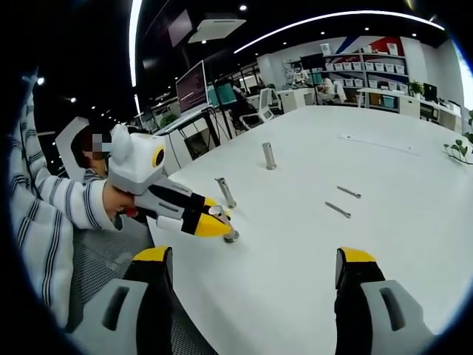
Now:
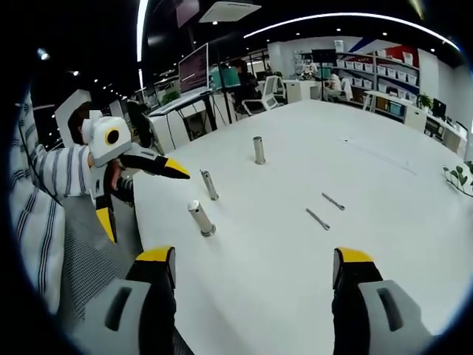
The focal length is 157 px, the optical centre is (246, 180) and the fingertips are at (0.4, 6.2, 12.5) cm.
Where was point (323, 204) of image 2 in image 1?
[340, 195]
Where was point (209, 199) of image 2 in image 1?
[227, 207]
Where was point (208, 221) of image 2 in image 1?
[231, 227]
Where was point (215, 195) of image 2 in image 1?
[233, 203]
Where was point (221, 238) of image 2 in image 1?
[245, 243]
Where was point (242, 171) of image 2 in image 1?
[256, 177]
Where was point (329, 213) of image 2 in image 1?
[347, 202]
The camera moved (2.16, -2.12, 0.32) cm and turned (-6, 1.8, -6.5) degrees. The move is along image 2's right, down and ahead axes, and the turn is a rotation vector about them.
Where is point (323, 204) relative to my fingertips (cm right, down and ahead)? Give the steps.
Same point in image 1: (340, 195)
Lens distortion: too large to triangulate
Estimated depth ≈ 24.5 cm
Right of the camera ≈ 13.3 cm
Down from the camera ≈ 4.1 cm
Offset = (right, down, depth) - fingertips = (13.3, 4.1, 24.5) - (0.4, 6.2, 12.5) = (12.9, -2.1, 12.0) cm
Is that point where the fingertips would close? no
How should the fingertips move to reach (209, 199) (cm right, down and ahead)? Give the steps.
Same point in image 1: (227, 207)
Lens distortion: small
Without the rotation = (227, 207) rotated by (6, -1.8, 6.5) degrees = (220, 188)
Shift in x = 220 - 209 = 11 px
Pixels from centre = 220 - 246 = -26 px
Depth = (focal length * move right - pixels from centre * move ahead) / shift = (157 * 2.16 - (-26) * 0.32) / 11 = (339.12 - (-8.32)) / 11 = 347.44 / 11 = 31.6 cm
Right of the camera ≈ -7.7 cm
Down from the camera ≈ 3.8 cm
Offset = (right, down, depth) - fingertips = (-7.7, 3.8, 31.6) - (0.4, 6.2, 12.5) = (-8.1, -2.4, 19.1) cm
Is that point where the fingertips would close? no
